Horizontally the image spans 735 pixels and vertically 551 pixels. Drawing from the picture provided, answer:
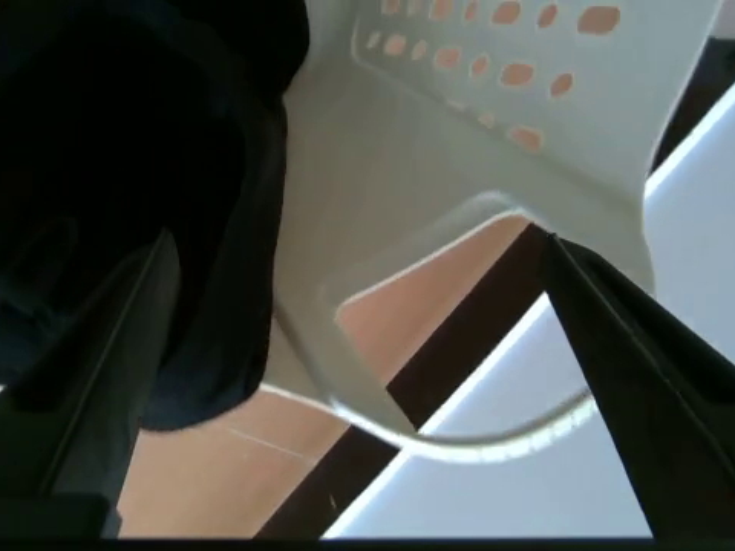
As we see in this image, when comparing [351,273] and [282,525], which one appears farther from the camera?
[282,525]

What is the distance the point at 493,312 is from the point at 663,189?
0.248m

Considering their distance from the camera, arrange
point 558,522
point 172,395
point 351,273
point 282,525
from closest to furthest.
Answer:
1. point 172,395
2. point 351,273
3. point 558,522
4. point 282,525

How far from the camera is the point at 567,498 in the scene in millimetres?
520

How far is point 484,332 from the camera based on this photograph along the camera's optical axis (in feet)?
2.209

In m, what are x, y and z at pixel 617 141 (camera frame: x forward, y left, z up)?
(0.251, -0.122, 0.066)

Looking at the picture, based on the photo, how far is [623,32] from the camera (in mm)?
263

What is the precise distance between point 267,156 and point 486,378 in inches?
20.28

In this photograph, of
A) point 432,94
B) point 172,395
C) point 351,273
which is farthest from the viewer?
point 432,94

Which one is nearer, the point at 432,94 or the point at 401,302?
the point at 432,94

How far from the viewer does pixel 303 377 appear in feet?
0.649

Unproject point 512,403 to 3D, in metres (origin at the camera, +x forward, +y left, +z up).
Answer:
(0.610, -0.172, -0.154)

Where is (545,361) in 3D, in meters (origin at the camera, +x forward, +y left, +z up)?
(0.606, -0.210, -0.103)

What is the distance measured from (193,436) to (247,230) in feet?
1.720

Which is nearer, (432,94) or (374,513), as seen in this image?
(432,94)

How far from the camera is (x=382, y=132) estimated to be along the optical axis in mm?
339

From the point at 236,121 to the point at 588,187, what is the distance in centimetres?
17.1

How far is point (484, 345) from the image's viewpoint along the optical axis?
666mm

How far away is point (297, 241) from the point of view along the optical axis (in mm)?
263

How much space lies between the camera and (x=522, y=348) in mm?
635

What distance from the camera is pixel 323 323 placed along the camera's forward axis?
0.221 m

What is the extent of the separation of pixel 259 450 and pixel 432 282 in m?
0.346

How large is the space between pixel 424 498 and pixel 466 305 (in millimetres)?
263
